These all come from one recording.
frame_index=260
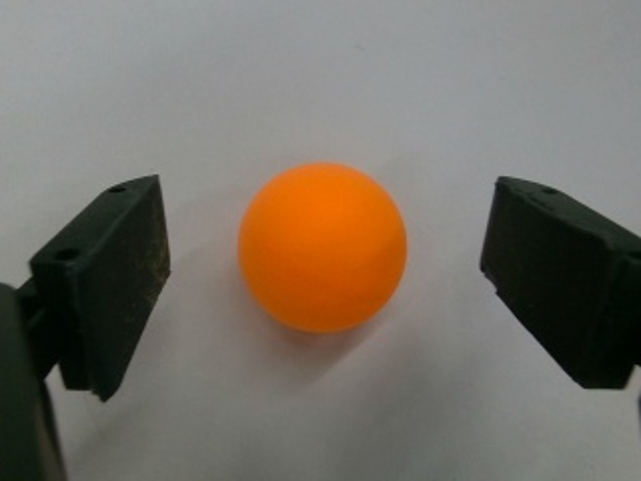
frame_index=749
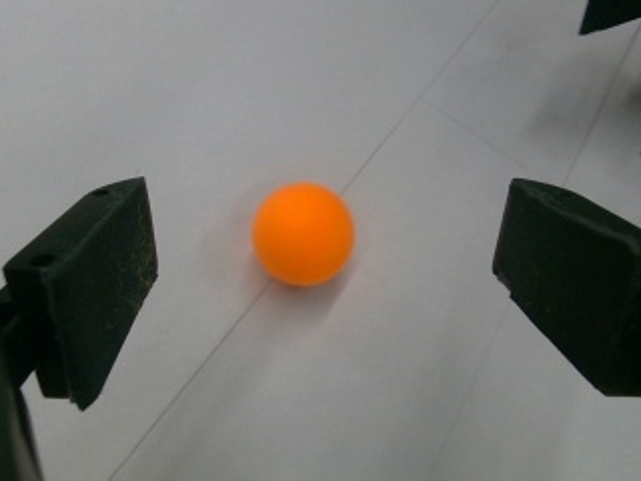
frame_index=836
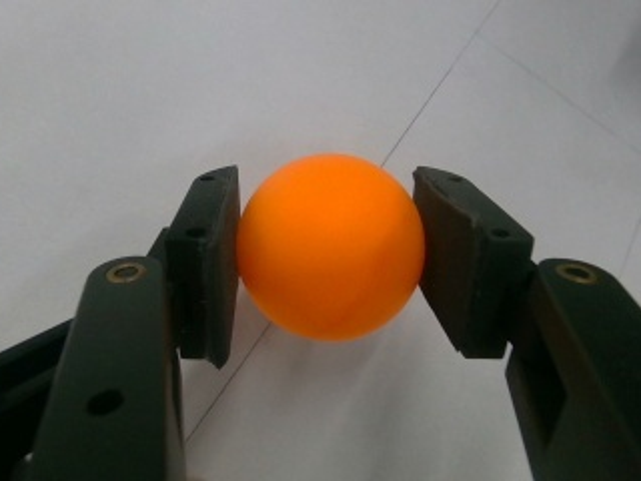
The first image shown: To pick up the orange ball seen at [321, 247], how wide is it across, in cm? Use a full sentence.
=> A gripper closing on the orange ball seen at [321, 247] needs an opening of about 3.8 centimeters.
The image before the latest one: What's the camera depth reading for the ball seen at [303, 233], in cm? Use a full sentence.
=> From where the picture was taken, the ball seen at [303, 233] is about 15.4 centimeters away.
